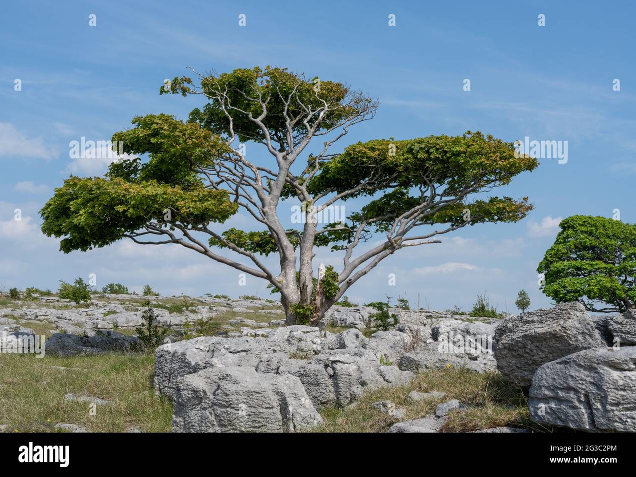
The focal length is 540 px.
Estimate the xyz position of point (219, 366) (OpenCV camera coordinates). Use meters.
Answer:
(-1.50, 1.95, 8.23)

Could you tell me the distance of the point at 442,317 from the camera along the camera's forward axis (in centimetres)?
2966

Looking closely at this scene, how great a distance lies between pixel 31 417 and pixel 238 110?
1854 centimetres

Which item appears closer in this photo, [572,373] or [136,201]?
[572,373]

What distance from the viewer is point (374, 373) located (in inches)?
387

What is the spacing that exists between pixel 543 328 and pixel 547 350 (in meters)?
0.32

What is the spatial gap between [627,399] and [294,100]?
71.4ft

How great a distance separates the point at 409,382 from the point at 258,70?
60.8ft

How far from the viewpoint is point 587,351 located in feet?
20.8

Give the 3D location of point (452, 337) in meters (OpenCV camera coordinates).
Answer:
(2.98, 2.19, 12.03)

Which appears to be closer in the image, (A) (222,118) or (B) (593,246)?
(B) (593,246)

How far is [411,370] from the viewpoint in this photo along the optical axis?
35.1ft

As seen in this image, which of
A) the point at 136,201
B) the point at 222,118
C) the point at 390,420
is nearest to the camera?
the point at 390,420

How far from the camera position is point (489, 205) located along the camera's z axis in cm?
2358

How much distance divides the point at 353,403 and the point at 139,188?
11.9 m

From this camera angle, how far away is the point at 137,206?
59.9 ft

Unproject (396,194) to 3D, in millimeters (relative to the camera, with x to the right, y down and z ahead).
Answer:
(3723, -2086, 25548)

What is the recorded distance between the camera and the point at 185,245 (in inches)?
818

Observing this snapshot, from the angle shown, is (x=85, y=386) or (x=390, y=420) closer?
(x=390, y=420)

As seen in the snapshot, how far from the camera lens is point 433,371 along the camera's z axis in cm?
1016

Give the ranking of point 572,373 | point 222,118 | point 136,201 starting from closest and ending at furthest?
point 572,373
point 136,201
point 222,118

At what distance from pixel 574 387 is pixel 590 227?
17.7m

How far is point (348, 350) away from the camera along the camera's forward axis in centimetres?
1130
